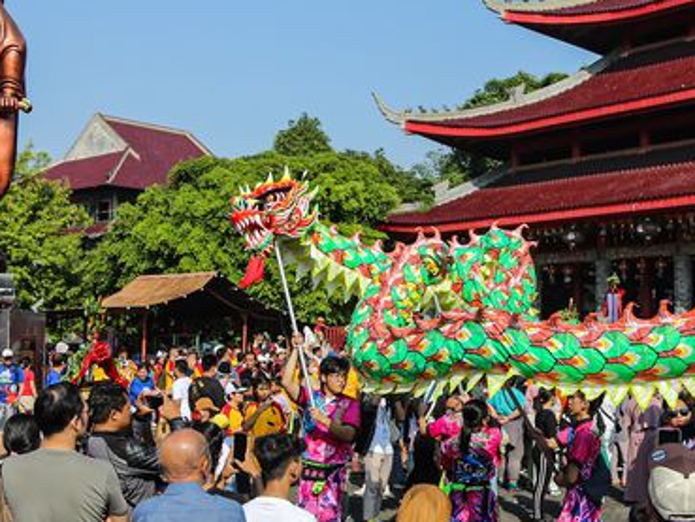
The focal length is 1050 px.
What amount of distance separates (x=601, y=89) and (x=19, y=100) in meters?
14.0

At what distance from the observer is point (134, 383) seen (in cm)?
1402

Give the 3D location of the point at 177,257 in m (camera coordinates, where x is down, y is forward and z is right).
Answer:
(-0.10, 33.27, -5.15)

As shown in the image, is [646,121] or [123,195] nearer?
[646,121]

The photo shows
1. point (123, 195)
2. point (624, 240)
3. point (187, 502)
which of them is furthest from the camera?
point (123, 195)

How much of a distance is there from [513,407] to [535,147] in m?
18.8

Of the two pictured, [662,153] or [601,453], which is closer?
[601,453]

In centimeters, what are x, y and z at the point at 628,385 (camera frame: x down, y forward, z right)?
(75, 617, 170)

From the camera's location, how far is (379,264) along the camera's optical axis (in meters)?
7.95

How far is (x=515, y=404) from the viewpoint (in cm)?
793

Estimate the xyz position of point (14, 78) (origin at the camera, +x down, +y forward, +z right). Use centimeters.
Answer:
(-274, 1664, -496)

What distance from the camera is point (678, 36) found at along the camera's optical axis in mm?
25178

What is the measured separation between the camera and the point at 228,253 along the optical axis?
32552 millimetres

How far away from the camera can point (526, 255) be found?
26.6 feet

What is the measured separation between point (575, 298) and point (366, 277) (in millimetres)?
17962

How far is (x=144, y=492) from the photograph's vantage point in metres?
5.63

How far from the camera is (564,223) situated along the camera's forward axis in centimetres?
2291

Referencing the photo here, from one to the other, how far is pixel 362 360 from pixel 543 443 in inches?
59.8

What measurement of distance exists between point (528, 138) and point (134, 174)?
27.5 m

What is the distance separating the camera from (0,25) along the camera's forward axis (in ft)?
54.6

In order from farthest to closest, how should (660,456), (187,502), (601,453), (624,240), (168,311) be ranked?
1. (168,311)
2. (624,240)
3. (601,453)
4. (187,502)
5. (660,456)

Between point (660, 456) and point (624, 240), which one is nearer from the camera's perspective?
point (660, 456)

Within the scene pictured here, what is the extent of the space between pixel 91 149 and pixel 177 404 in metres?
45.3
